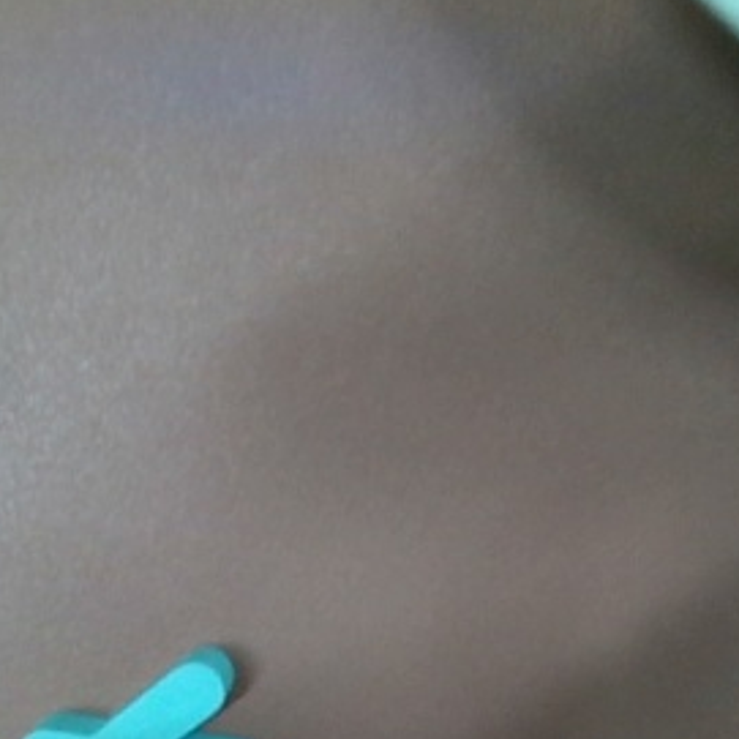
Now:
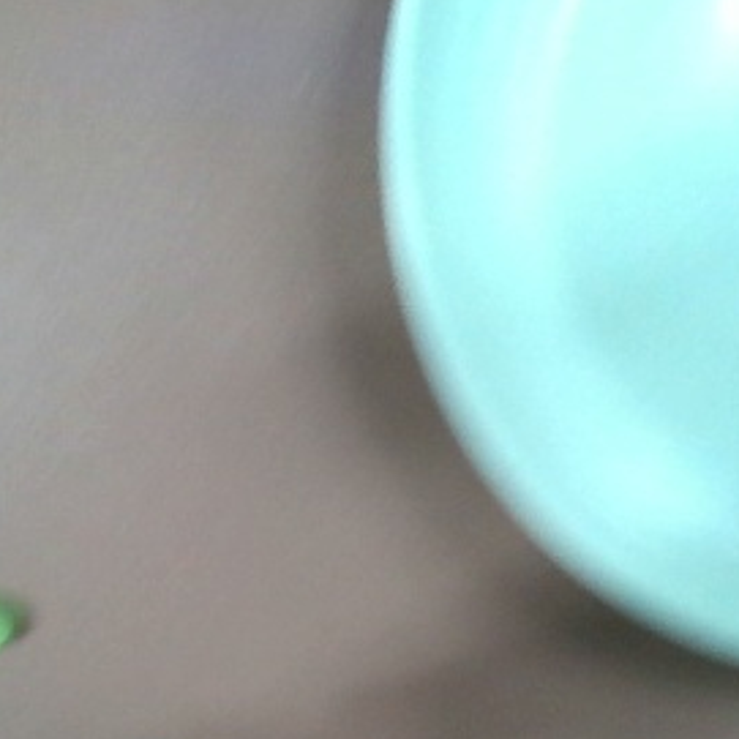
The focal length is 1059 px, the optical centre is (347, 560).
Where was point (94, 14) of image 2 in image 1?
out of view
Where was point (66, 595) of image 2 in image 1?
[33, 370]
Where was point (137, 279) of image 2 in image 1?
out of view
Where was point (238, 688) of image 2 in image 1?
[305, 482]
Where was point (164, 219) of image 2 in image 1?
out of view
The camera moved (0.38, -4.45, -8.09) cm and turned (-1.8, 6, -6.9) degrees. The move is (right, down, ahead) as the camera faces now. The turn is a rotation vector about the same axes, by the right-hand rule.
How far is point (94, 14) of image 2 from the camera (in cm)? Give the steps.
In image 1: out of view, so can't triangulate
Estimated depth ≈ 19.6 cm
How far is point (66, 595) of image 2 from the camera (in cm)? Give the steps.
In image 1: (33, 370)
Lens distortion: small
With the camera's turn undone = (33, 370) rotated by (1.8, -6, 6.9) degrees = (-66, 283)
Disparity in y = 283 − 595 = -312 px
Pixels from centre = 283 − 560 = -277 px
Depth = (focal length × move down − pixels from centre × move ahead) ÷ disparity = (1059 × (-4.45) − (-277) × (-8.09)) ÷ (-312) = (-4712.55 − 2240.93) ÷ (-312) = -6953.48 ÷ (-312) = 22.3 cm
